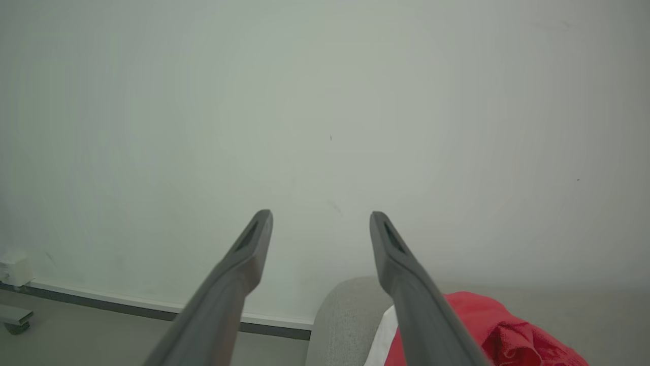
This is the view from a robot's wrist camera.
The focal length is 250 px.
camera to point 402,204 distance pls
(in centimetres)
58.1
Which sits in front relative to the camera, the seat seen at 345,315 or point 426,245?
seat seen at 345,315
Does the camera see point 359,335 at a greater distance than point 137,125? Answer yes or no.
No.
